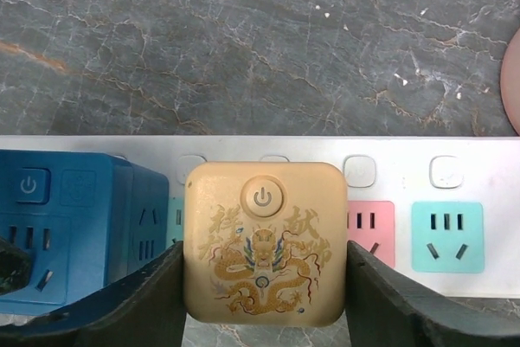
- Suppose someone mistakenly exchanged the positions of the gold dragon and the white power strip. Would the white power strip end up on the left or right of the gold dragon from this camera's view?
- left
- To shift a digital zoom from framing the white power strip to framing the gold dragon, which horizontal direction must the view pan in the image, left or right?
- left
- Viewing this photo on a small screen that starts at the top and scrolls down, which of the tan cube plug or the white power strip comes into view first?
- the white power strip
